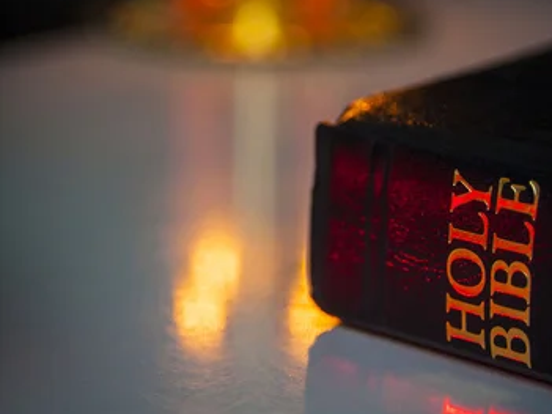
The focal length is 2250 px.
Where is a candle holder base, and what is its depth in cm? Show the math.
Location: (260, 22)
Edge pixels: (109, 22), (414, 22)
Apparent span = 414 - 109 = 305 px
Physical span ≈ 10.4 cm
Depth = focal length * physical span / apparent span = 2250 * 10.4 / 305 = 76.7 cm
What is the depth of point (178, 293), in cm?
55.4
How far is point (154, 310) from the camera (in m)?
0.544
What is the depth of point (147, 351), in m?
0.525
